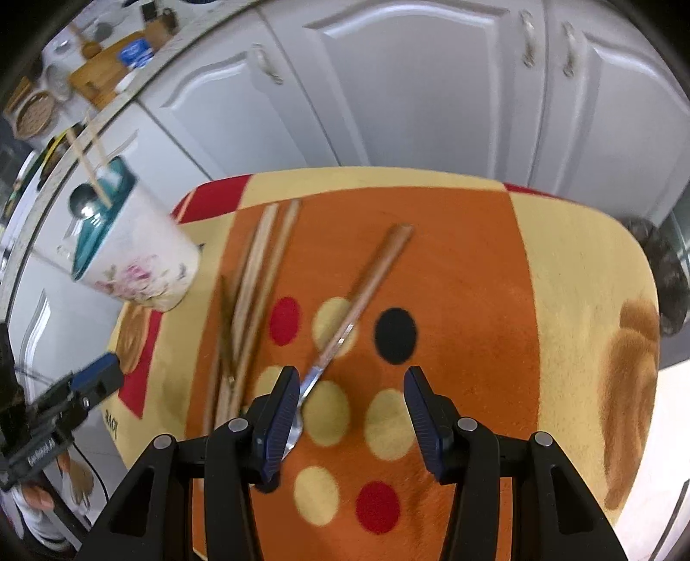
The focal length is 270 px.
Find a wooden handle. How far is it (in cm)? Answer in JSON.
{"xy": [396, 240], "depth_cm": 17.6}
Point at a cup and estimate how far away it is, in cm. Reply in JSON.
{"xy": [133, 252], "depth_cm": 16.8}
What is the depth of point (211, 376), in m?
0.189
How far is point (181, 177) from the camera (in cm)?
61.6
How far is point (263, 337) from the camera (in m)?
0.188
